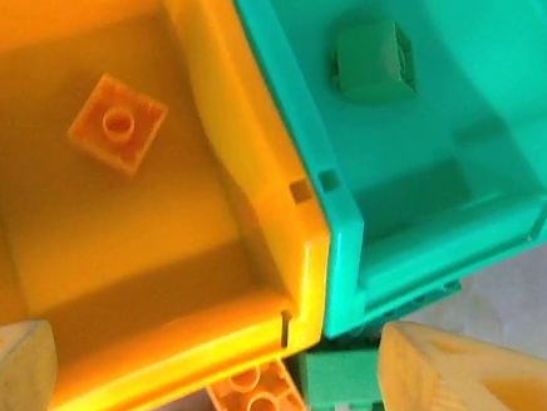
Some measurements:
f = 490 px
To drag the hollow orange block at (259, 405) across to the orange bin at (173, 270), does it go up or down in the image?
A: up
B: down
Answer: A
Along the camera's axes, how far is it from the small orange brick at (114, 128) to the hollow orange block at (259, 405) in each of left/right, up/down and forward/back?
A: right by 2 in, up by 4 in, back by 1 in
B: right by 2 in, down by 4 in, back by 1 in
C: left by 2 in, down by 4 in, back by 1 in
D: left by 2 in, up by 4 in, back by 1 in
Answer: B
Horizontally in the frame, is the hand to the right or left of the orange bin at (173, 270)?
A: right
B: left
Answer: A
